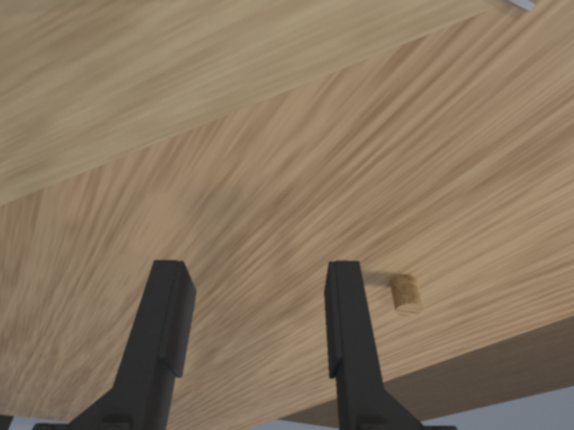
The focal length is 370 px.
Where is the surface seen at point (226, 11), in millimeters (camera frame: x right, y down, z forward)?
(-24, -82, 149)

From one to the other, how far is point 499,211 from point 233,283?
0.21 m

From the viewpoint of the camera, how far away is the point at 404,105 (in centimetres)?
18.2

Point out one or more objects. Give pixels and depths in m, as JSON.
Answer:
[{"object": "cylinder", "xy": [406, 295], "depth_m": 0.291}]

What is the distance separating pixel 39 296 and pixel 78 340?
0.335ft

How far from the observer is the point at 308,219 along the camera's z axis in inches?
9.81

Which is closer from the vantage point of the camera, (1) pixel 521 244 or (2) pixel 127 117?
(2) pixel 127 117

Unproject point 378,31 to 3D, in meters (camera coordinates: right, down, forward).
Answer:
(0.038, -0.076, 0.155)

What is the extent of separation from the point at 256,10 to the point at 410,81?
2.98 inches

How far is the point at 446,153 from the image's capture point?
20.6cm

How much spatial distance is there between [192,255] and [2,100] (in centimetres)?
15.0

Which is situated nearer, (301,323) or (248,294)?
(248,294)

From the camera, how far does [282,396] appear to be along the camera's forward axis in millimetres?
582

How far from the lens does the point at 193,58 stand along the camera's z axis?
0.16 meters

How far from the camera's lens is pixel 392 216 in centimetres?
24.7

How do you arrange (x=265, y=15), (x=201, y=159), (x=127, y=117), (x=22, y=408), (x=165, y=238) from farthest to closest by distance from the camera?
(x=22, y=408)
(x=165, y=238)
(x=201, y=159)
(x=127, y=117)
(x=265, y=15)

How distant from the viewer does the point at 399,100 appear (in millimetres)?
180

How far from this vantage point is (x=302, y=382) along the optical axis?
52.9cm
